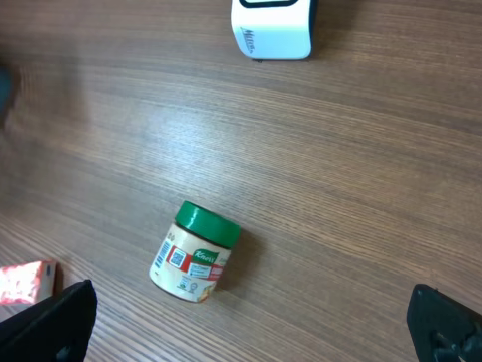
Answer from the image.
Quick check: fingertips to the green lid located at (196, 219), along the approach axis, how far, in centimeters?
approx. 18.8 cm

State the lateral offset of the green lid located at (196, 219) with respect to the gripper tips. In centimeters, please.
left: 5.3 cm

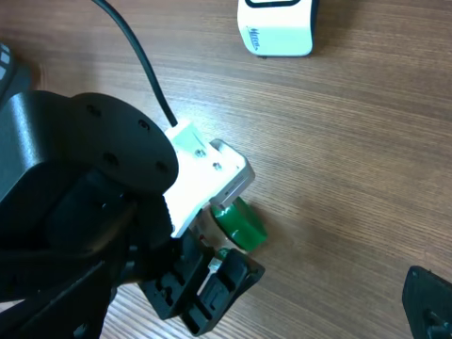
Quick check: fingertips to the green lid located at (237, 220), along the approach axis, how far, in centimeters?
approx. 18.1 cm

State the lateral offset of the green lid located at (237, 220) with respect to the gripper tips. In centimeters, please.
left: 2.0 cm

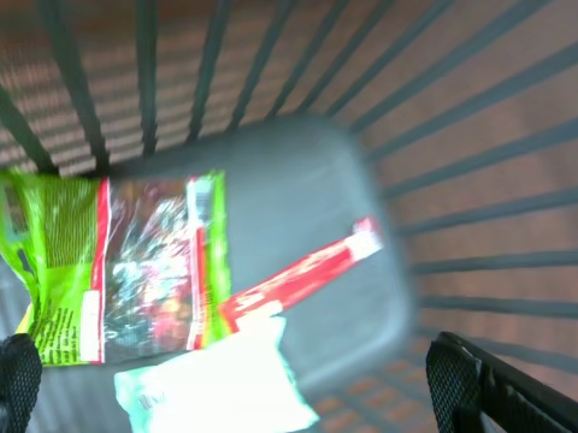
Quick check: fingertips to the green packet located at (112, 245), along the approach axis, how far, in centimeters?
approx. 19.6 cm

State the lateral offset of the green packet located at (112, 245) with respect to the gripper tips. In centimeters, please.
left: 9.7 cm

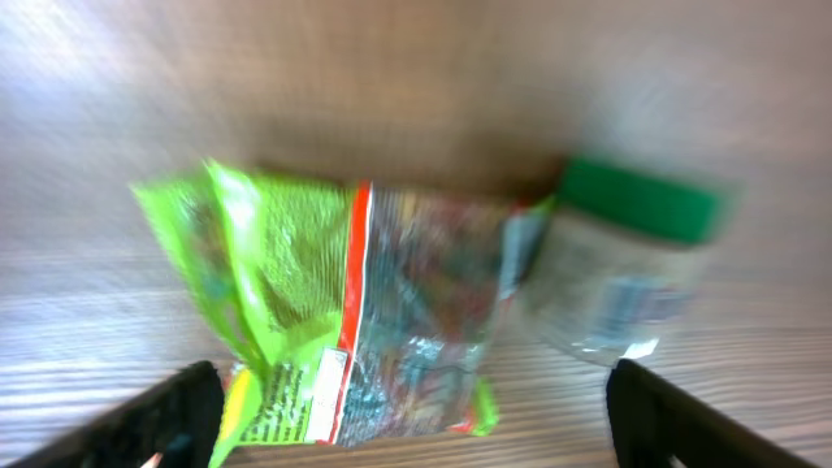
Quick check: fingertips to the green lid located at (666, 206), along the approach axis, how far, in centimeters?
approx. 7.7 cm

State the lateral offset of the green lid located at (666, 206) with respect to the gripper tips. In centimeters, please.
right: 9.5 cm

